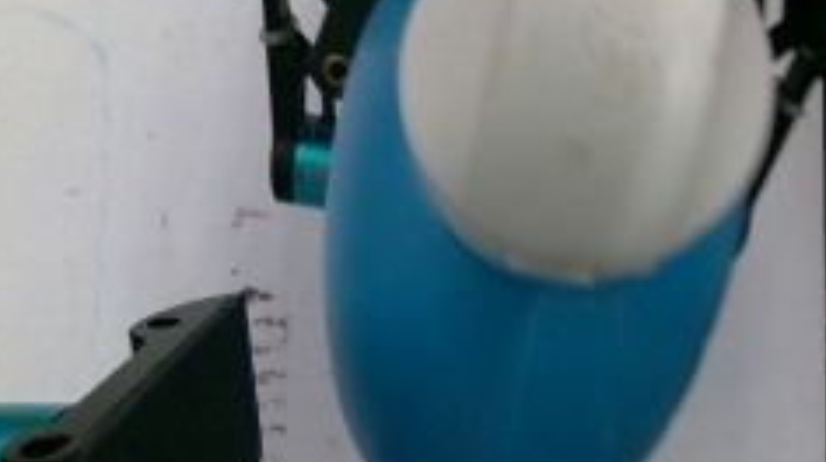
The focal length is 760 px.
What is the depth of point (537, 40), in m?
0.064
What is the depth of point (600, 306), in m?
0.081
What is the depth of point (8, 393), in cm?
30.2
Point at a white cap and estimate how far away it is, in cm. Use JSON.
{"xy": [586, 82], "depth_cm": 6.4}
